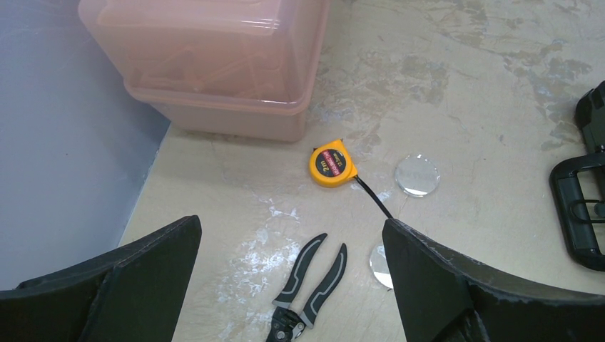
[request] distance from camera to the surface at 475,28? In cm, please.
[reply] I'd estimate 50.0 centimetres.
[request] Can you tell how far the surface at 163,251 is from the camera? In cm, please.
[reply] 10.8 centimetres.
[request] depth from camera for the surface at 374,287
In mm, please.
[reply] About 374 millimetres.
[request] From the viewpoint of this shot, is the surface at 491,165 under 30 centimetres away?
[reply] Nope.
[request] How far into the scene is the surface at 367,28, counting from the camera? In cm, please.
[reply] It's roughly 51.1 centimetres from the lens.
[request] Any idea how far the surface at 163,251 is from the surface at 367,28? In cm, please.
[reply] It's about 50.8 centimetres.
